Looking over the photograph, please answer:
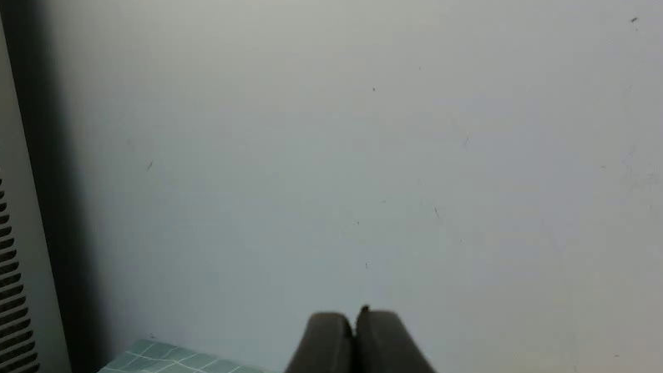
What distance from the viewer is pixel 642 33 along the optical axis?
0.586 metres

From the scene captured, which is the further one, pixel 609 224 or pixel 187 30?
pixel 187 30

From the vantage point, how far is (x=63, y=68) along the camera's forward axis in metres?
1.157

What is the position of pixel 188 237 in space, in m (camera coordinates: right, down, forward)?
(-0.197, 0.070, 1.043)

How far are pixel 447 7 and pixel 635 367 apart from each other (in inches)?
14.04

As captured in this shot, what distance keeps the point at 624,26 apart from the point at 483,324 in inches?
12.36

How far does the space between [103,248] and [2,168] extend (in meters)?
0.198

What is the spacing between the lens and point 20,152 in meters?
1.123

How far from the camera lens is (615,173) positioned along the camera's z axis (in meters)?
0.625

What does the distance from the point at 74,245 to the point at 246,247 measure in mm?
440

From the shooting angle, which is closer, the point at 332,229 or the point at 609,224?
the point at 609,224

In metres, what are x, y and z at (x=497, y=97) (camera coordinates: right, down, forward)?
(0.149, -0.080, 0.680)

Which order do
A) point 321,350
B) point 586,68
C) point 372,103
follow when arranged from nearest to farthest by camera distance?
1. point 321,350
2. point 586,68
3. point 372,103

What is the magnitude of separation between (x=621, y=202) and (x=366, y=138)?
0.268 metres

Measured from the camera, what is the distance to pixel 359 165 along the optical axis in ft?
2.651

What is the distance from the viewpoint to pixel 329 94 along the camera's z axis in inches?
32.00

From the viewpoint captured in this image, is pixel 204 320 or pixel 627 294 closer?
pixel 627 294

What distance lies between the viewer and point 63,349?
3.864ft

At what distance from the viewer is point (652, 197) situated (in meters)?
0.611

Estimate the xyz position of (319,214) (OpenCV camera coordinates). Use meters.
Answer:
(-0.014, 0.031, 0.864)

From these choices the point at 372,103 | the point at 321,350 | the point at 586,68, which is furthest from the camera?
the point at 372,103

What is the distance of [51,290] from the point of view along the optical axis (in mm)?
1161

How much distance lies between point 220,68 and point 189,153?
5.51 inches
